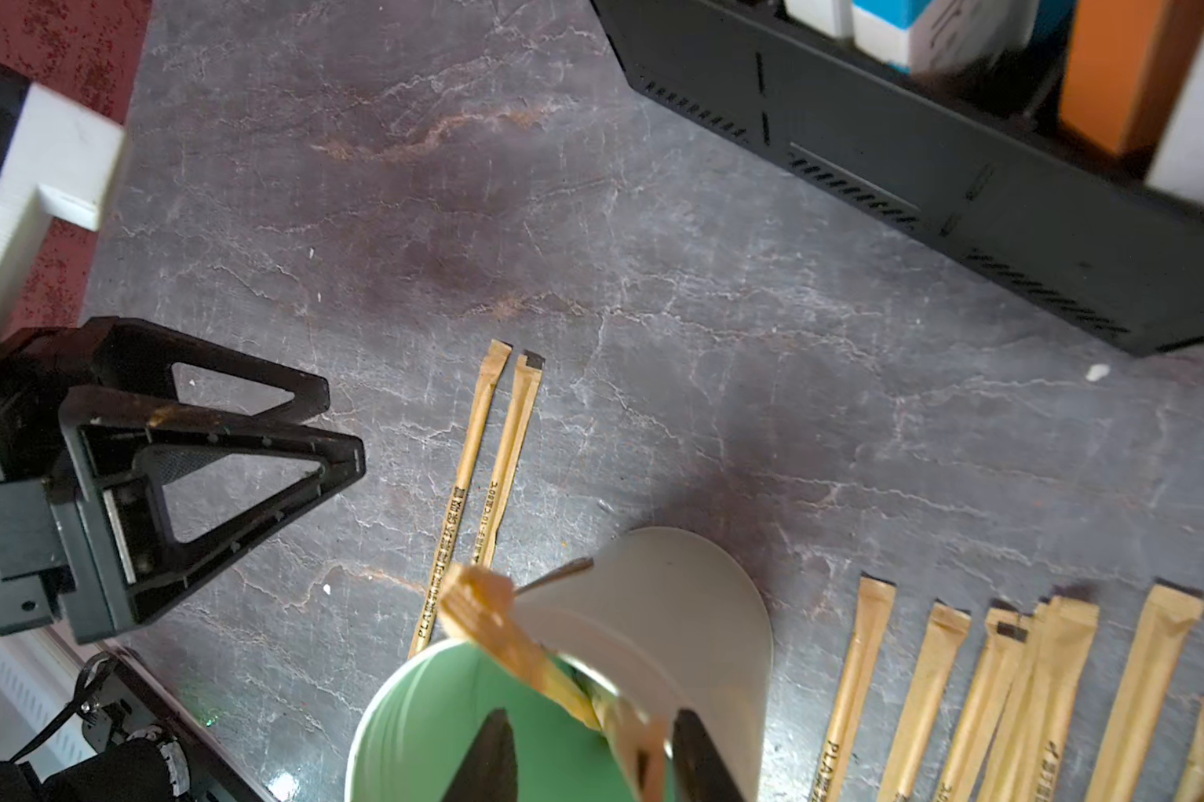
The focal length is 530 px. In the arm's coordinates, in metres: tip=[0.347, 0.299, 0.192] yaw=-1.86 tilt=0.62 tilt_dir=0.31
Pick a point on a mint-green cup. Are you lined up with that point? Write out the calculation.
Mint-green cup: at (421, 721)
Going straight down, the gripper lands at: (642, 691)
Offset right in the picture ~ -0.077 m
Offset up in the picture ~ -0.027 m
Picture right, in the arm's axes = (cos(yaw), sin(yaw)) = (cos(-1.86), sin(-1.86)) = (-0.285, -0.958)
Picture up, in the arm's axes = (-sin(yaw), cos(yaw)) = (0.958, -0.285)
Move = offset right * picture right + offset up * picture up = -0.077 * (-0.285, -0.958) + (-0.027) * (0.958, -0.285) = (-0.004, 0.081) m
Goal = tip + move = (0.347, 0.299) + (-0.004, 0.081) = (0.343, 0.380) m
Distance to move = sqrt((-0.004)**2 + 0.081**2) = 0.081 m
Lined up (within 0.02 m)? 0.081 >= 0.02, so no
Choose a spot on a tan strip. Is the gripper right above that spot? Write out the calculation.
Tan strip: at (876, 594)
Going straight down, the gripper lands at: (642, 691)
Offset right in the picture ~ 0.062 m
Offset up in the picture ~ -0.006 m (as if seen from straight overhead; perspective puts the point's pixel above the landing spot)
Picture right, in the arm's axes = (cos(yaw), sin(yaw)) = (cos(-1.86), sin(-1.86)) = (-0.285, -0.958)
Picture up, in the arm's axes = (-sin(yaw), cos(yaw)) = (0.958, -0.285)
Move = offset right * picture right + offset up * picture up = 0.062 * (-0.285, -0.958) + (-0.006) * (0.958, -0.285) = (-0.023, -0.058) m
Goal = tip + move = (0.347, 0.299) + (-0.023, -0.058) = (0.324, 0.241) m
Distance to move = sqrt((-0.023)**2 + (-0.058)**2) = 0.062 m
Lined up (within 0.02 m)? 0.062 >= 0.02, so no
